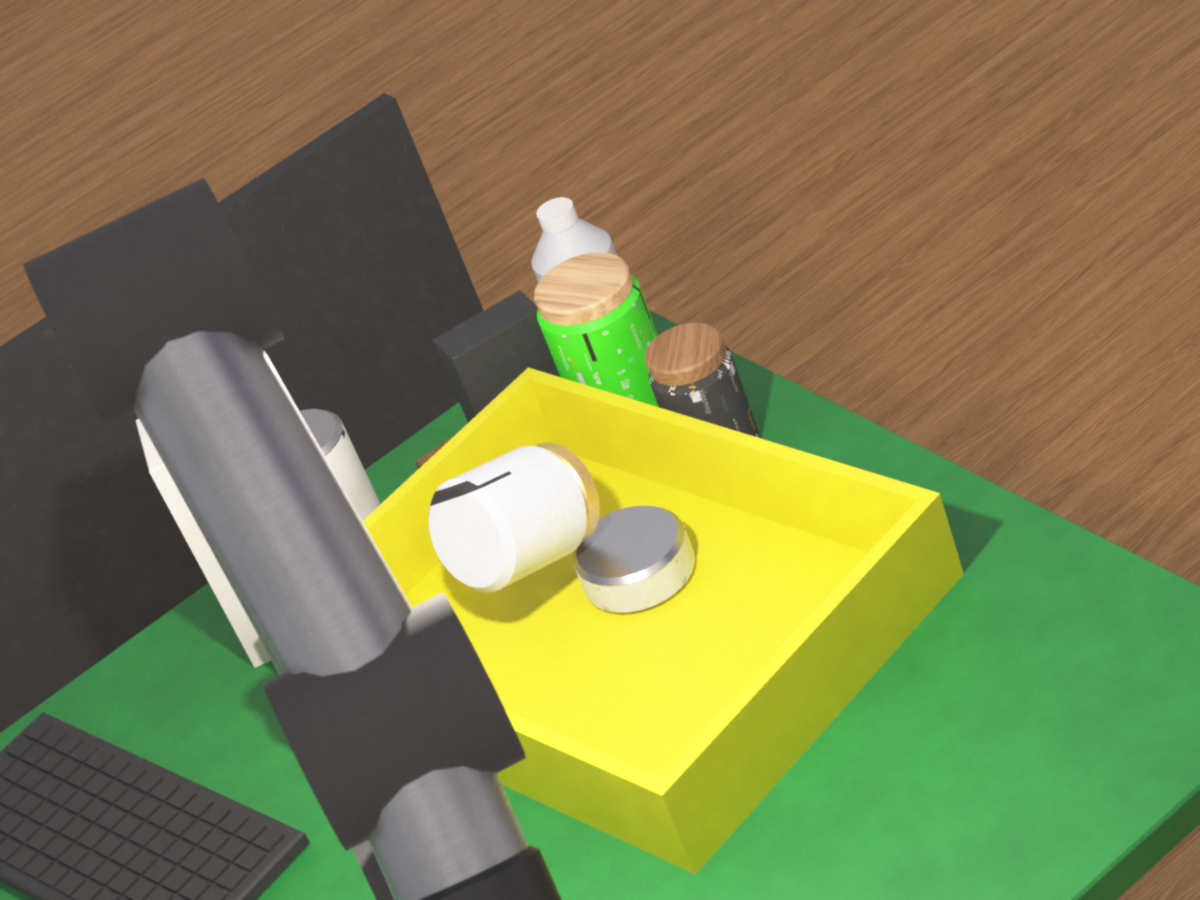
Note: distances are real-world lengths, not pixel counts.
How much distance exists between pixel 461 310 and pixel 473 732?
4.787 feet

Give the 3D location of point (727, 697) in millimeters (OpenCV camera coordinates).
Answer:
(87, 169, 1751)

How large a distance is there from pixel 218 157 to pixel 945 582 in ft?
9.121

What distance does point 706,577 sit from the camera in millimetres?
1855

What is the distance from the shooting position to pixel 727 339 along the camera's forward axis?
3.480 meters

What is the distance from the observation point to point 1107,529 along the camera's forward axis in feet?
9.713

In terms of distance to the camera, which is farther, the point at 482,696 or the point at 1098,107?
the point at 1098,107

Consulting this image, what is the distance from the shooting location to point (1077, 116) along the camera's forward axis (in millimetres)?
3636

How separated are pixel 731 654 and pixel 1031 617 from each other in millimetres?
209

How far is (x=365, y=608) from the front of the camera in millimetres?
1051

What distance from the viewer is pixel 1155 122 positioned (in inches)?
140.37

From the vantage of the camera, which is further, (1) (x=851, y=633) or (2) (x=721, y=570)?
(2) (x=721, y=570)

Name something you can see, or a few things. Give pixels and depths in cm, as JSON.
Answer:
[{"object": "keyboard", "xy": [125, 826], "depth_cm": 181.8}, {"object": "can", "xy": [634, 559], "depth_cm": 183.9}]

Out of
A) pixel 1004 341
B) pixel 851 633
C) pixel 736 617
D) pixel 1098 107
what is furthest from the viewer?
pixel 1098 107

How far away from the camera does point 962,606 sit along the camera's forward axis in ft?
5.754

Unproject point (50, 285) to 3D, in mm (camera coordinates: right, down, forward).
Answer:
(-225, -67, 1055)

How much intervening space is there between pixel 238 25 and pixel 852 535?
312.4 centimetres

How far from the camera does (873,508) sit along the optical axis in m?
1.780
